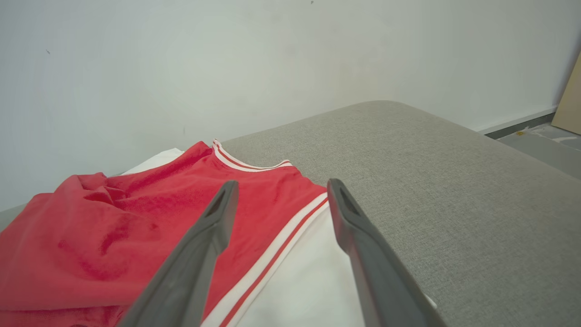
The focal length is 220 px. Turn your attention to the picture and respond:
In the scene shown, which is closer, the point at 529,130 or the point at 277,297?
the point at 277,297

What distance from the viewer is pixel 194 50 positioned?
1.589 ft

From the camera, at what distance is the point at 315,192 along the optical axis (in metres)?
0.23

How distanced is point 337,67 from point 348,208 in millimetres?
563

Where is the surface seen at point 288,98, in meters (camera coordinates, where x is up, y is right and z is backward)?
(0.213, -0.011, -0.576)

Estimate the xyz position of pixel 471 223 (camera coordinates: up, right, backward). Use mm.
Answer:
(-36, 149, -181)

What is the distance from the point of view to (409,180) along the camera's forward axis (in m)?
0.23

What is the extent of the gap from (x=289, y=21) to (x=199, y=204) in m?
0.47

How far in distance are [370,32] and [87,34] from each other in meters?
0.63

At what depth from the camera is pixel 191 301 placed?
6.1 cm

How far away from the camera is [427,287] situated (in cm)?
15.0

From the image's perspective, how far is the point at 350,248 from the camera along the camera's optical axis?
7.9cm

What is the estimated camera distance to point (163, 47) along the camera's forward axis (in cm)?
47.0

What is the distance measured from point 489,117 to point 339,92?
540 millimetres

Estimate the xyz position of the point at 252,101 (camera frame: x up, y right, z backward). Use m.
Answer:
(0.203, -0.104, -0.563)

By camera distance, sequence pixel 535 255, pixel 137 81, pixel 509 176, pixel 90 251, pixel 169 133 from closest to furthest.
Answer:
pixel 535 255 → pixel 90 251 → pixel 509 176 → pixel 137 81 → pixel 169 133

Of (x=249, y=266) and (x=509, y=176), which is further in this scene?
(x=509, y=176)

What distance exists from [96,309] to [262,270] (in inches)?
5.37

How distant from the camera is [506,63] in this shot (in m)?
0.63

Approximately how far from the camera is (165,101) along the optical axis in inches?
20.61

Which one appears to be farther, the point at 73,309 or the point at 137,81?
the point at 137,81

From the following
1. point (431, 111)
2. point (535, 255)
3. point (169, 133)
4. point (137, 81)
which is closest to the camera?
point (535, 255)

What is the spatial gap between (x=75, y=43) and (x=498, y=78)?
110.5 cm
